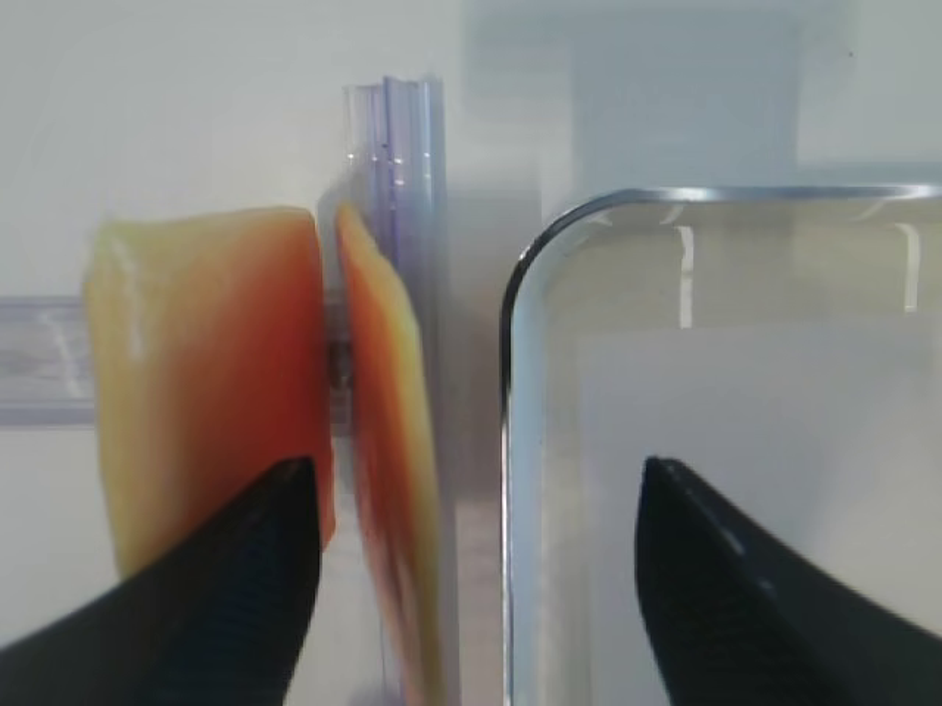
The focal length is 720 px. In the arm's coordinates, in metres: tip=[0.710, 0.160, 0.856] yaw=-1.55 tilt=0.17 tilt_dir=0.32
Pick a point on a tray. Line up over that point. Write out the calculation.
Tray: pixel (746, 334)
Going straight down, the gripper lands at: (487, 375)
Offset right in the image ~ 0.065 m
Offset up in the image ~ 0.011 m
Image right, in the arm's axes = (cos(yaw), sin(yaw)) = (cos(-1.55), sin(-1.55)) = (0.021, -1.000)
Image up, in the arm's axes = (-sin(yaw), cos(yaw)) = (1.000, 0.021)
Move = offset right * image right + offset up * image up = 0.065 * (0.021, -1.000) + 0.011 * (1.000, 0.021) = (0.012, -0.065) m
Goal = tip + move = (0.710, 0.160) + (0.012, -0.065) = (0.722, 0.095) m
Distance to move = sqrt(0.012**2 + (-0.065)**2) = 0.066 m
Already lined up (within 0.02 m)? 0.066 >= 0.02, so no
